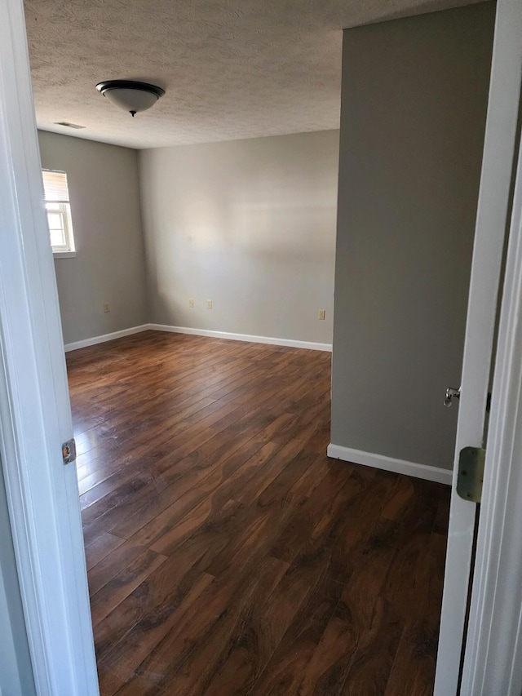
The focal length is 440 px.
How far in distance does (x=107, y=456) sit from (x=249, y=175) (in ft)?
12.2

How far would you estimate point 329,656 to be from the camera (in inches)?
58.4

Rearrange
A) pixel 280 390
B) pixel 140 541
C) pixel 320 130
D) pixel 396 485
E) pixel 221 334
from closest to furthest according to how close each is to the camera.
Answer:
pixel 140 541 → pixel 396 485 → pixel 280 390 → pixel 320 130 → pixel 221 334

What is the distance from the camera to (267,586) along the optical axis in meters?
1.78

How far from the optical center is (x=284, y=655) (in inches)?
58.6

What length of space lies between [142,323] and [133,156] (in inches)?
88.8

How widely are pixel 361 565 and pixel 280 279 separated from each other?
386 cm

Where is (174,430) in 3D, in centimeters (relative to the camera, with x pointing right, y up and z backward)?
(-63, -60, -320)

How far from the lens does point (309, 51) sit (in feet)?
8.27

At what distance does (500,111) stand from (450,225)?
1.78 metres

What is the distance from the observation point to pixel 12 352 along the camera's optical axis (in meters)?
0.83

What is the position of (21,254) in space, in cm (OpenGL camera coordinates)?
(-45, 17, -82)

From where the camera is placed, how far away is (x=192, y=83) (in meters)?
3.04

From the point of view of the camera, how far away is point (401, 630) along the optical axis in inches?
62.2

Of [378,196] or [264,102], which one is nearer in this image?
[378,196]

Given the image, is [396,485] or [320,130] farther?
[320,130]

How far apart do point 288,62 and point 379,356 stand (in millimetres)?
1861

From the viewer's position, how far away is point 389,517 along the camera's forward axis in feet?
7.22

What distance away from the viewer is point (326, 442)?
298cm

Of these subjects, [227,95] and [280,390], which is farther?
[280,390]

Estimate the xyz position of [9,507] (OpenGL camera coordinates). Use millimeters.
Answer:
(-520, -329, -909)

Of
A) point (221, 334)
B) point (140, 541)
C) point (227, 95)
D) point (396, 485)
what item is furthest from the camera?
point (221, 334)

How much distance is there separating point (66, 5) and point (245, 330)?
13.2ft
